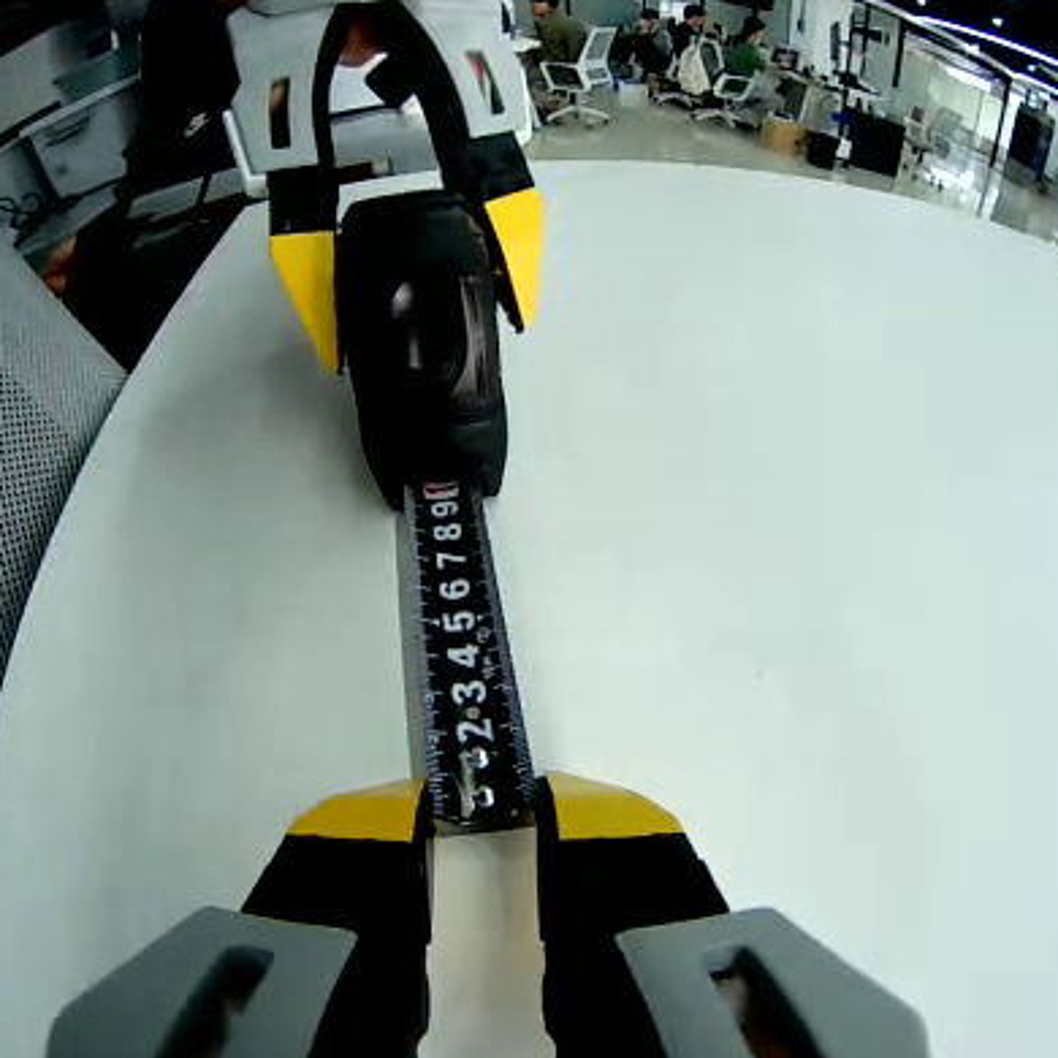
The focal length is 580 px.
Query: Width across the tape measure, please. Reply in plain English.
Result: Best guess: 22 millimetres.
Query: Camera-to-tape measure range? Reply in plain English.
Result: It's about 124 millimetres away.
